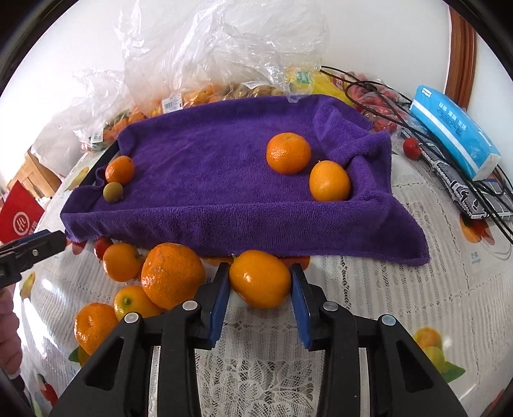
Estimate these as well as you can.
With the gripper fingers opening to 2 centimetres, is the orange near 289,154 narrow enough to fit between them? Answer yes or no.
no
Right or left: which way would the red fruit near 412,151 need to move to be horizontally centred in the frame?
left
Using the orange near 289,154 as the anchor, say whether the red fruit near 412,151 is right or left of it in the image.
right
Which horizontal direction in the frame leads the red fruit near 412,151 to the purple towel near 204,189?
left
